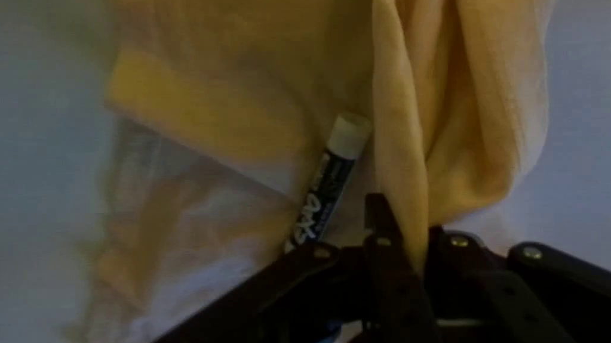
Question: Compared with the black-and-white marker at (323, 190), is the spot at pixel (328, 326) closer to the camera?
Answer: yes

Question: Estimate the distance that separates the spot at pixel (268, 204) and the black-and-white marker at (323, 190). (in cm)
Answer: 4

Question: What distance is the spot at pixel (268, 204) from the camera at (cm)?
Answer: 25

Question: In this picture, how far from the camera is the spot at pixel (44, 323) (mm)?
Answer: 366

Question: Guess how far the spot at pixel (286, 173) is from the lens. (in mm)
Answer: 230

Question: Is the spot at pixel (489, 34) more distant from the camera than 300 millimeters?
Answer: no

